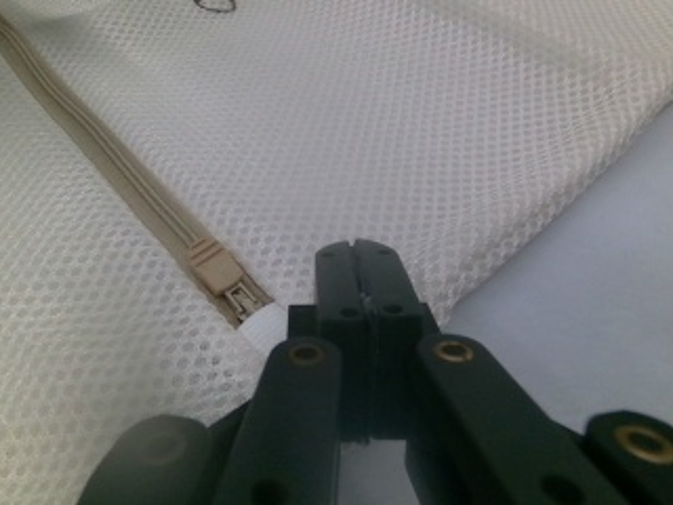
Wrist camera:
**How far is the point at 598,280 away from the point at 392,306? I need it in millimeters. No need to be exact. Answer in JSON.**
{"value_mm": 90}

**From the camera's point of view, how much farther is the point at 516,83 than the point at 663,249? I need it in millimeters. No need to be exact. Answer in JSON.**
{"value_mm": 36}

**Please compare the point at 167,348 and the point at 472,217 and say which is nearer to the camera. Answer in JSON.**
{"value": "point at 167,348"}

